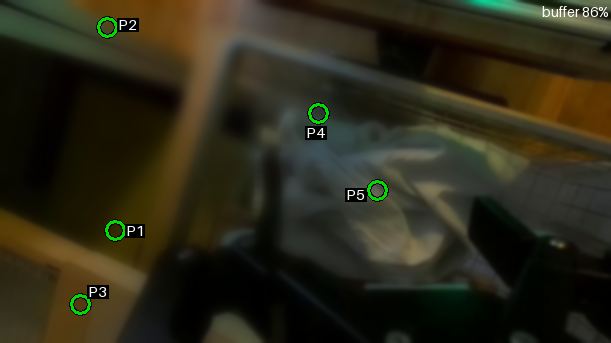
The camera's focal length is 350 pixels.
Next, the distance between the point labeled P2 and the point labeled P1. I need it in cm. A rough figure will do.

about 67 cm

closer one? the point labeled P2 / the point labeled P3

the point labeled P3

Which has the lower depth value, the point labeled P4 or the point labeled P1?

the point labeled P4

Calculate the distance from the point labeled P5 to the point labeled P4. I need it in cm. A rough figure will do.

about 21 cm

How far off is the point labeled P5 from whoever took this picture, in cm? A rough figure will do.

about 45 cm

